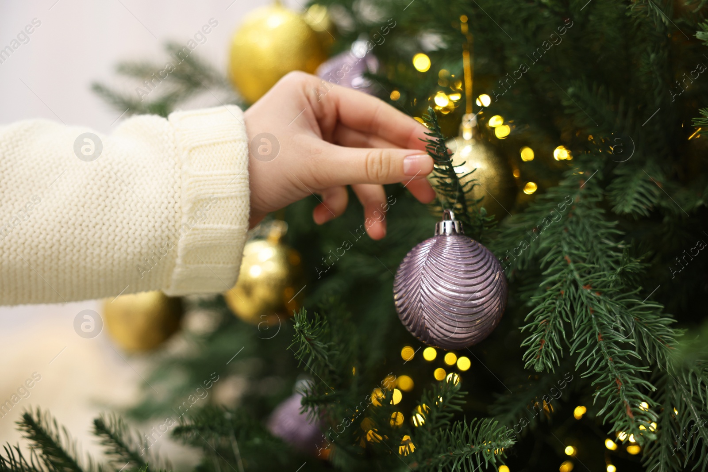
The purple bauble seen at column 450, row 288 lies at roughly 25.4 centimeters from the camera.
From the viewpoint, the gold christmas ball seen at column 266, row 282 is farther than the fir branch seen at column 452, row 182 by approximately 13.6 centimeters.
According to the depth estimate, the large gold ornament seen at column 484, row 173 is 30.0 centimeters from the camera.
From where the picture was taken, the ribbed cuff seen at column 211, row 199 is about 30.5 centimeters away.
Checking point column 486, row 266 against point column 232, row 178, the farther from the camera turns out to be point column 232, row 178.
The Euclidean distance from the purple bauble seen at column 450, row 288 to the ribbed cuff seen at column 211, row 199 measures 14.7 centimeters.
